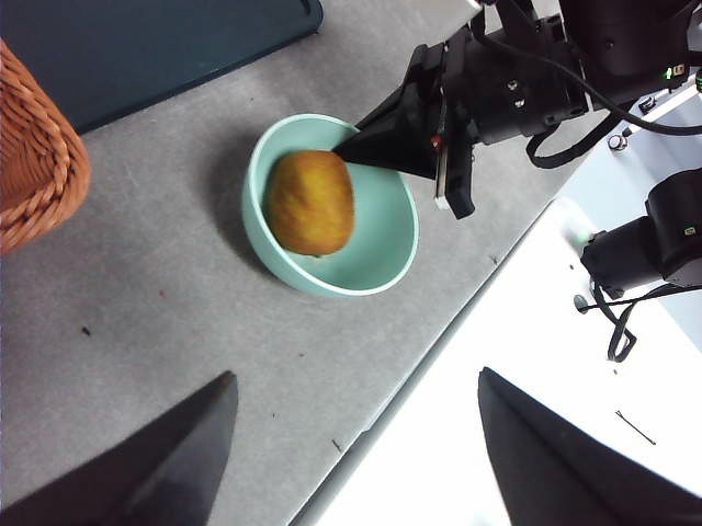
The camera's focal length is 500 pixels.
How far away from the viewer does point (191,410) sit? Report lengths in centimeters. approx. 10.0 cm
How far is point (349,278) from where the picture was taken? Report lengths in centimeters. approx. 33.1 cm
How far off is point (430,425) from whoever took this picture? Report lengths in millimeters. approx. 348 mm
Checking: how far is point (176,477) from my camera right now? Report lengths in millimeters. approx. 89 mm
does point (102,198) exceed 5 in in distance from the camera yes
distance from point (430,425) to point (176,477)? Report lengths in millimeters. approx. 282 mm
